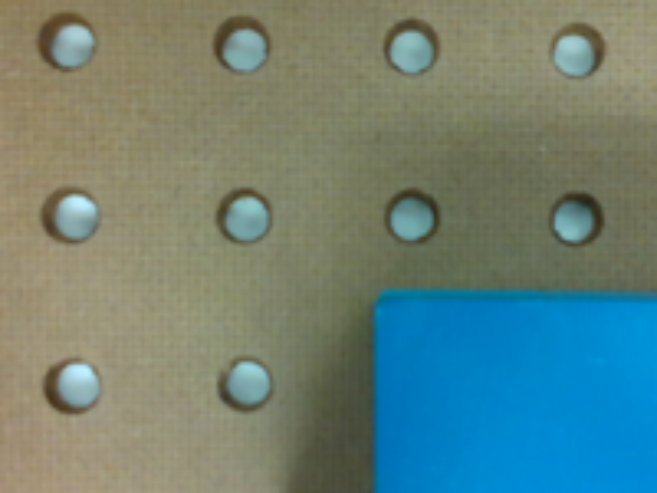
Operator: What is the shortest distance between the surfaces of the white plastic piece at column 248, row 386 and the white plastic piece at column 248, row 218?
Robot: ~1.7 centimetres
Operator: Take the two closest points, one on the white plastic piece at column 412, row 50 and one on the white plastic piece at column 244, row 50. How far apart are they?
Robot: ~1.8 centimetres
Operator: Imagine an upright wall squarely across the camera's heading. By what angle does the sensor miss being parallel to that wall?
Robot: ~89 degrees
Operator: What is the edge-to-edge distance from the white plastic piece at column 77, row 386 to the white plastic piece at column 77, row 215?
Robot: ~1.8 centimetres
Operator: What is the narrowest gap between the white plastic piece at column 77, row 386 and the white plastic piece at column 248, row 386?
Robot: ~1.8 centimetres
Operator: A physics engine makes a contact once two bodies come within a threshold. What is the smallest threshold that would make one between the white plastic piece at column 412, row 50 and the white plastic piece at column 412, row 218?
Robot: ~1.8 centimetres
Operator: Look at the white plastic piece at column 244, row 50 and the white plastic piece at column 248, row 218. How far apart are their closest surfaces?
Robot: ~1.8 centimetres
